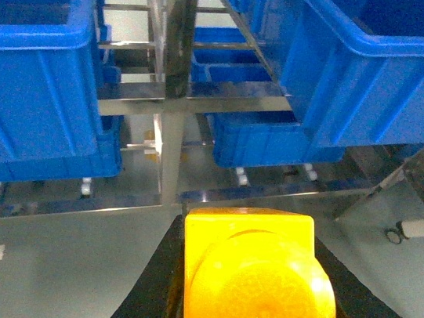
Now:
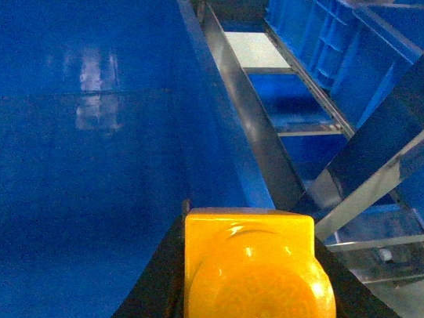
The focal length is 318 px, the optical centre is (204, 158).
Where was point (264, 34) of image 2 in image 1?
out of view
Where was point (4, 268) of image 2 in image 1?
out of view
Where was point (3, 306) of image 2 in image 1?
out of view
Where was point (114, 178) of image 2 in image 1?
hidden
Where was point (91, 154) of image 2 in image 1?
hidden
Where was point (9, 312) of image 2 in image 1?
out of view
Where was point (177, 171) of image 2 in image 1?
hidden
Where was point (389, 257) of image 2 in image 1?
[315, 177]
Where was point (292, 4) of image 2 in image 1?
out of view
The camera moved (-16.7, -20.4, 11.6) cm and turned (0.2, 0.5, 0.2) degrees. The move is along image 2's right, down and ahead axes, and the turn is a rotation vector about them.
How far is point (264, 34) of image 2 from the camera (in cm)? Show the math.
Same point in image 1: out of view, so can't triangulate
Estimated depth ≈ 91.0 cm
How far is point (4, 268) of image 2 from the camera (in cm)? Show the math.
Same point in image 1: out of view, so can't triangulate
Estimated depth ≈ 32.8 cm
